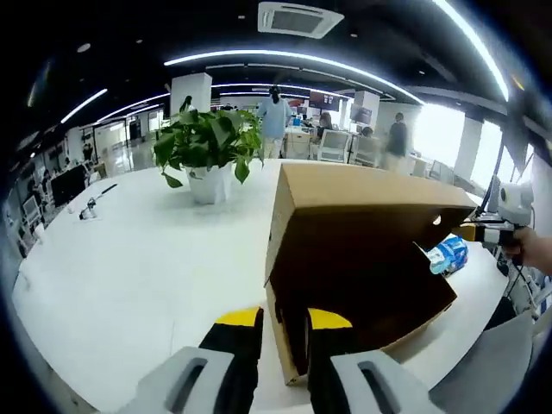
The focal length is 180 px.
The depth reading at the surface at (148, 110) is 3.73 m.
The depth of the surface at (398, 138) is 2.76 m.
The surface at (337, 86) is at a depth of 4.64 m.
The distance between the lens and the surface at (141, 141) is 4.10 m.
